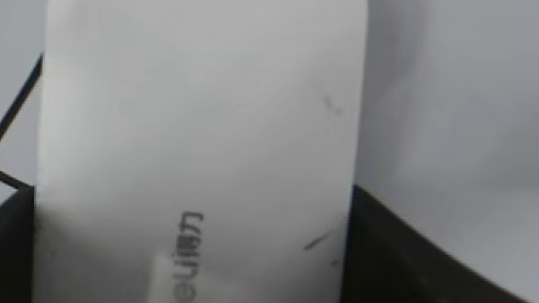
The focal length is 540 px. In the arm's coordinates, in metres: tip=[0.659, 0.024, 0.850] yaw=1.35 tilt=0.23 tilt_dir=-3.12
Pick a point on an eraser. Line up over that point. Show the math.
Eraser: pixel (200, 141)
Spot straight below the gripper: (186, 221)
Error right in the image ≈ 0.003 m
Error up in the image ≈ 0.023 m
Image right, in the arm's axes = (cos(yaw), sin(yaw)) = (cos(1.35), sin(1.35)) = (0.219, 0.976)
Image up, in the arm's axes = (-sin(yaw), cos(yaw)) = (-0.976, 0.219)
Move = error right * image right + error up * image up = 0.003 * (0.219, 0.976) + 0.023 * (-0.976, 0.219) = (-0.022, 0.008) m
Goal = tip + move = (0.659, 0.024) + (-0.022, 0.008) = (0.637, 0.032) m
Distance to move = sqrt((-0.022)^2 + 0.008^2) = 0.023 m
Lined up already (within 0.02 m)? 0.023 >= 0.02, so no
